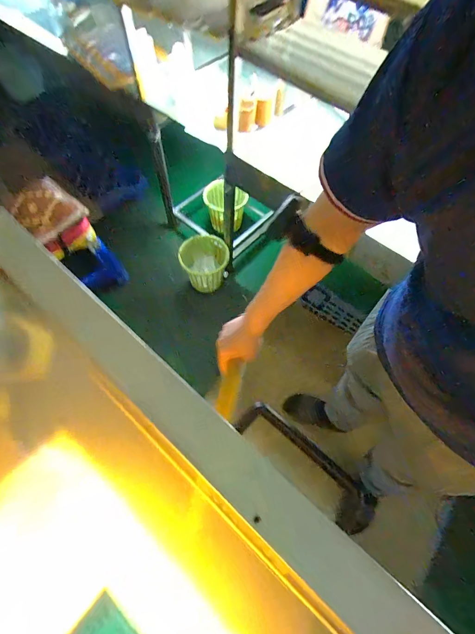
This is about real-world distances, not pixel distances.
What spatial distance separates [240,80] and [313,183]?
3.116 feet

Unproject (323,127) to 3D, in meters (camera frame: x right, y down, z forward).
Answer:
(0.449, -0.987, 1.557)

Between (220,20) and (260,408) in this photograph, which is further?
(220,20)

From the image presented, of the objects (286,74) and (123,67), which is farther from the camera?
(123,67)

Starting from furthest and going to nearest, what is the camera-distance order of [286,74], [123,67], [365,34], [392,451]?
1. [365,34]
2. [123,67]
3. [286,74]
4. [392,451]

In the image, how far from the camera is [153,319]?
1.91 meters

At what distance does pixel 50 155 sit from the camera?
4.353 feet

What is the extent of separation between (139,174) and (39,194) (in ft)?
1.60

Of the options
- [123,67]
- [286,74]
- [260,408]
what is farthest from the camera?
[123,67]

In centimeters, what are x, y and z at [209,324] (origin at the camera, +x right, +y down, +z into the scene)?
(-19.3, 5.0, 209.7)

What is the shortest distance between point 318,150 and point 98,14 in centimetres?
112.4

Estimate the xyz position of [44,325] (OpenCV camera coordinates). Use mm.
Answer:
(-480, 20, 744)

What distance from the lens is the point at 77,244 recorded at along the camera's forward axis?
4.494ft

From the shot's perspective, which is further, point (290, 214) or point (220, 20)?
point (220, 20)

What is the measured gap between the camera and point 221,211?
67.42 inches

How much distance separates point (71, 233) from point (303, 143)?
1214 mm

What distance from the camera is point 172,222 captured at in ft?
6.18

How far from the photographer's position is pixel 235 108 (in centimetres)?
107.7

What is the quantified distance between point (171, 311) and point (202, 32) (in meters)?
1.35

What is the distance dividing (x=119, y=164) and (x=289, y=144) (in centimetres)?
83.3

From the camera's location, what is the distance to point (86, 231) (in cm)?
134.8

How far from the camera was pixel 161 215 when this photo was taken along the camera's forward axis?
1829mm

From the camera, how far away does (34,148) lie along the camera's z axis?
4.310 feet
